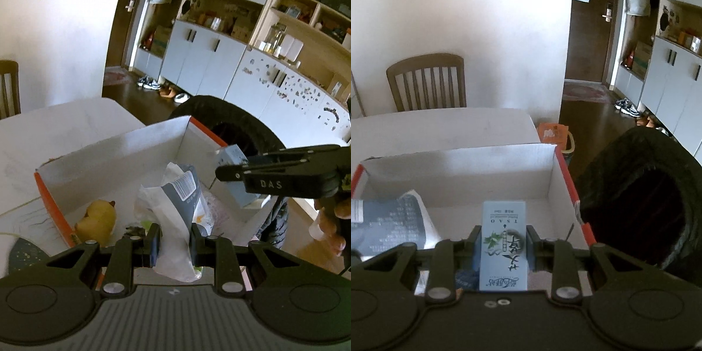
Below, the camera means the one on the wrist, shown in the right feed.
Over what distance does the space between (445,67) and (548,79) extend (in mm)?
579

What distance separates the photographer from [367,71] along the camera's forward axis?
0.924 metres

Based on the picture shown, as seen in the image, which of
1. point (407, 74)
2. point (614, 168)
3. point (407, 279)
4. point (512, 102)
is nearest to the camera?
point (407, 279)

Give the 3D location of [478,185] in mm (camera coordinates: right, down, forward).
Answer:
(-69, 15, 309)

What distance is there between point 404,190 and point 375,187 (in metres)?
0.048

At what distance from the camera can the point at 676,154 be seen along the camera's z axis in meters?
0.425

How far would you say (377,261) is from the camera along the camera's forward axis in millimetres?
66

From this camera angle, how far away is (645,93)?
2.009m

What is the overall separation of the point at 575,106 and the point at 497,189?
2.171 meters

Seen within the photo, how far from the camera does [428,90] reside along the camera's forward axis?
1.090 meters

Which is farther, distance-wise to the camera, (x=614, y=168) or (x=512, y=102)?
(x=512, y=102)

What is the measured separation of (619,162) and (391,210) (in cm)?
54.7

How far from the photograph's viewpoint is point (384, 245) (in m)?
0.124

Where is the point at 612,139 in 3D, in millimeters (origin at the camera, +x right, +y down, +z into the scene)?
(807, -332, 1894)

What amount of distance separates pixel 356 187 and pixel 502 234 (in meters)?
0.223

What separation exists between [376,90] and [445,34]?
55.8 cm

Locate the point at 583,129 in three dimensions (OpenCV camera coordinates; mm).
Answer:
(530, -423, 1957)

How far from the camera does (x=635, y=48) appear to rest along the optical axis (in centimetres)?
206.9

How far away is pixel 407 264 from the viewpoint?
0.068 meters

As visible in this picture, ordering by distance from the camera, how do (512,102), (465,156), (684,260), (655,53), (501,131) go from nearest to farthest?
1. (465,156)
2. (684,260)
3. (501,131)
4. (512,102)
5. (655,53)

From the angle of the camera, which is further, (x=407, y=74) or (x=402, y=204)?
(x=407, y=74)

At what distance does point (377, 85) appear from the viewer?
1008 millimetres

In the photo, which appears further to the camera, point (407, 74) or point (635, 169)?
point (407, 74)
